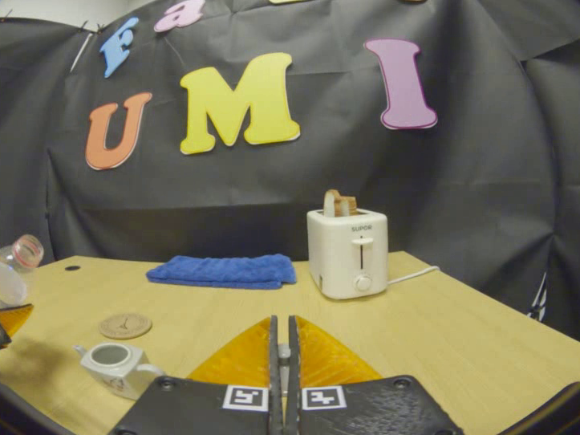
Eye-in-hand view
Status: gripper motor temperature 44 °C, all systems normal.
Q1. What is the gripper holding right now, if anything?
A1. Nothing

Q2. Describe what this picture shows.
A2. A robot gripper with orange fingers faces a table with a white toaster with bread in it, a folded blue towel, a small white pot and a round coaster, in front of a black backdrop with colourful letters.

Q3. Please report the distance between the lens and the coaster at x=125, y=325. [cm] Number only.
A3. 33.6

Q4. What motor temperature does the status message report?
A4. 44 °C

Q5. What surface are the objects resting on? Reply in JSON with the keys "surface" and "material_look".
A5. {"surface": "table", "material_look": "light wood"}

